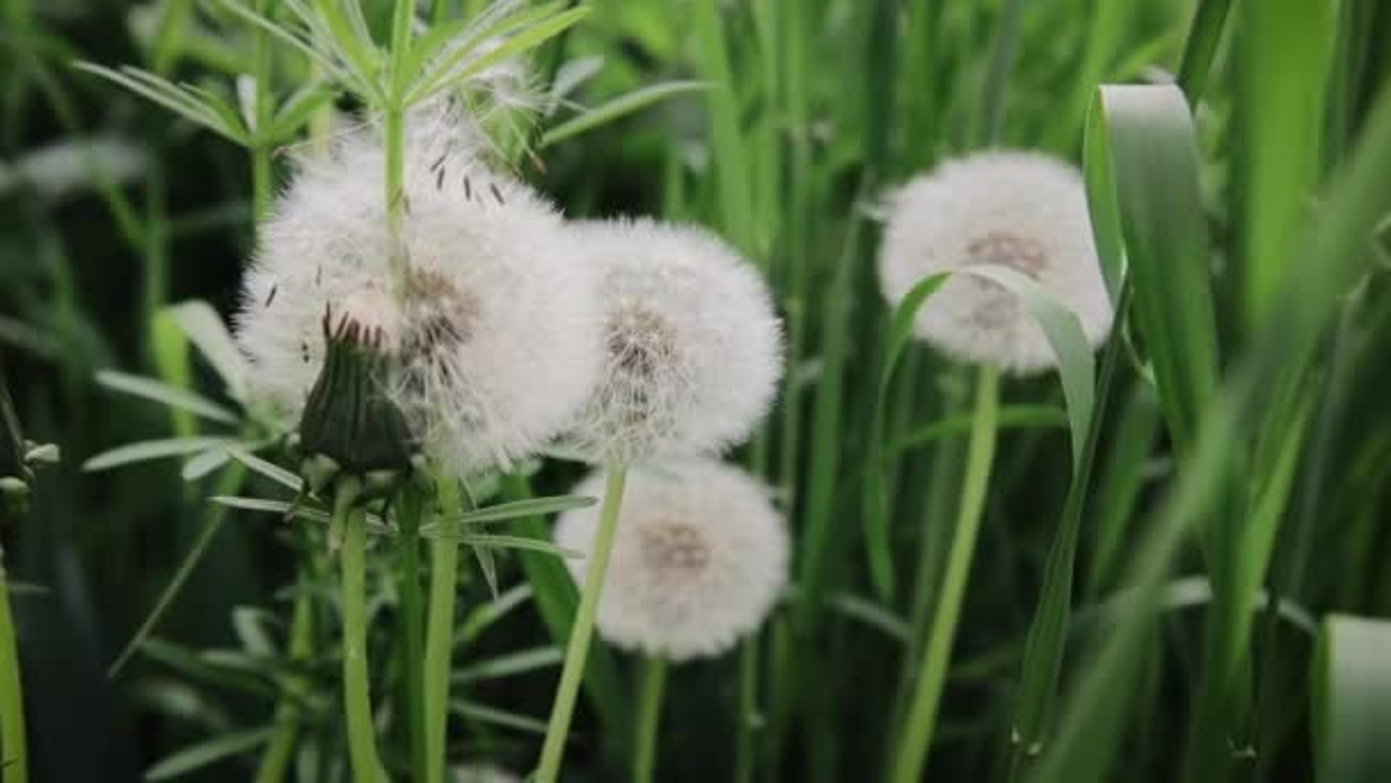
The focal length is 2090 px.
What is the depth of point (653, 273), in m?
0.361
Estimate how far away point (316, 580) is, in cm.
41.9
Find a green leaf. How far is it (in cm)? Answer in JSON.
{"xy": [1158, 241], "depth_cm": 33.9}
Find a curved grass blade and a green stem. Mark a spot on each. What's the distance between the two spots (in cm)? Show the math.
Curved grass blade: pixel (895, 346), depth ≈ 38.2 cm
Green stem: pixel (396, 191), depth ≈ 31.5 cm
Gap across the image ≈ 8.4 cm
Depth gap = 38.2 - 31.5 = 6.7 cm
Distance = sqrt(gap across the image^2 + depth gap^2) = sqrt(8.4^2 + 6.7^2) = 10.7 cm
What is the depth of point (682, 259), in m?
0.363
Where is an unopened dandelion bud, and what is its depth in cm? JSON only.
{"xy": [353, 406], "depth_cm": 30.9}
